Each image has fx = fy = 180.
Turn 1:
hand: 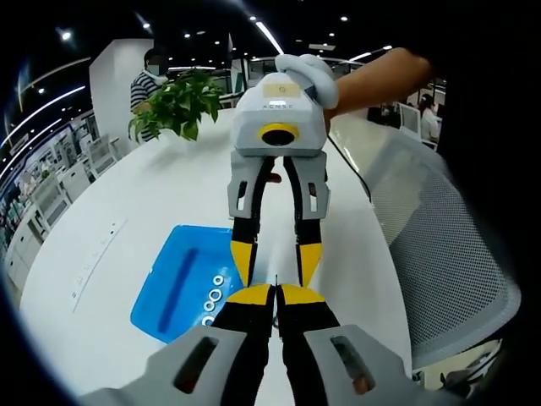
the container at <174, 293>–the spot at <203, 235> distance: 10.0cm
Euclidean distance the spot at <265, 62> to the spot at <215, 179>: 620.3cm
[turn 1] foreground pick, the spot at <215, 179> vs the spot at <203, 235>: the spot at <203, 235>
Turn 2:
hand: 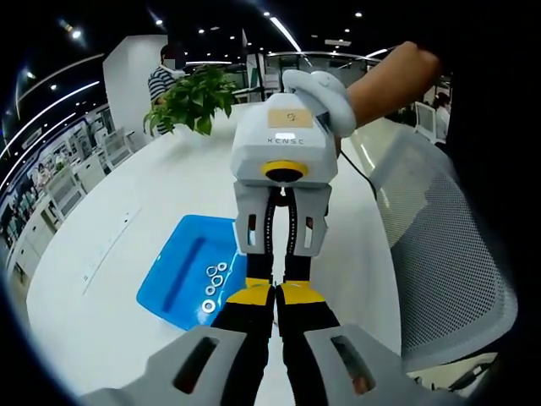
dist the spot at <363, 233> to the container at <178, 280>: 31.7cm
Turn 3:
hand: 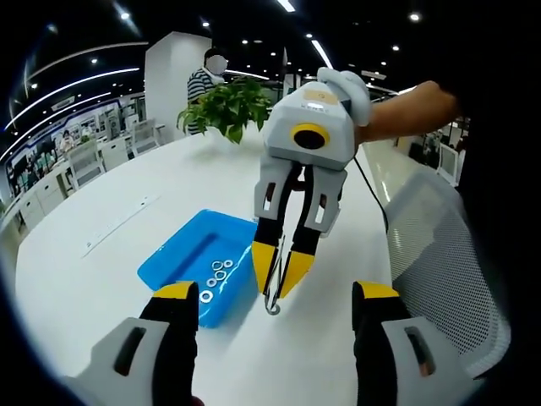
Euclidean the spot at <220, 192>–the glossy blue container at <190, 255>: 22.2cm
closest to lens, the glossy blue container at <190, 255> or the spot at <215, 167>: the glossy blue container at <190, 255>
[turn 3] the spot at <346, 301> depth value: 21.1cm
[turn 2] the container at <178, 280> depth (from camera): 23.1cm
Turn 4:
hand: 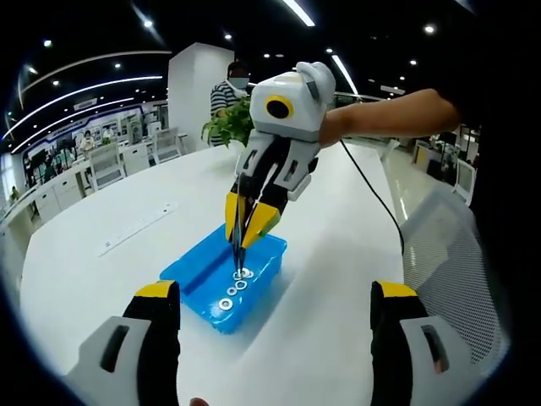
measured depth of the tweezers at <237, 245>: 16.9cm
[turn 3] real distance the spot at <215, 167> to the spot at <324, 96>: 56.1cm
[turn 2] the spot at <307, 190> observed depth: 15.1cm
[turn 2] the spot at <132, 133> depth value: 193.5cm
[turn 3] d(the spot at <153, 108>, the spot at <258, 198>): 351.4cm
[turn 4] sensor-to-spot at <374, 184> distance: 65.1cm
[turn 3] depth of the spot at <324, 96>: 10.7cm
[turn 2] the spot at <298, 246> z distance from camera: 14.8cm
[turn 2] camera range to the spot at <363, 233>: 28.2cm
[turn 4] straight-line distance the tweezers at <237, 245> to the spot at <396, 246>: 35.5cm
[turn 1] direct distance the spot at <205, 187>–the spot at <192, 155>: 28.0cm
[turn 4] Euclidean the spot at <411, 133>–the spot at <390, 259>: 24.3cm
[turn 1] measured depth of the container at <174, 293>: 20.5cm
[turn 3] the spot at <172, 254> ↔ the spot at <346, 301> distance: 26.5cm
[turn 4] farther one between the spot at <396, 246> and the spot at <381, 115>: the spot at <396, 246>
